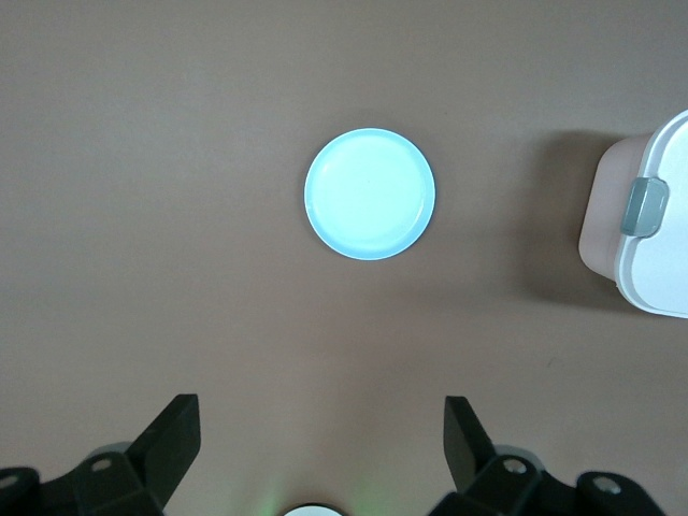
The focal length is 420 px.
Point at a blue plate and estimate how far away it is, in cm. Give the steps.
Position in the image: (371, 192)
Edge pixels: (369, 128), (369, 260)
Apparent span = 260 − 128 = 132 px
Real span ≈ 18.7 cm
Depth = focal length × real span / apparent span = 420 × 18.7 / 132 = 59.5 cm
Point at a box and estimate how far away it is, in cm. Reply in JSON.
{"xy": [644, 231], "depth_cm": 46.3}
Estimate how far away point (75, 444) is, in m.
0.696
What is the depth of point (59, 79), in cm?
58.1
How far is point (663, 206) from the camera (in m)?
0.459
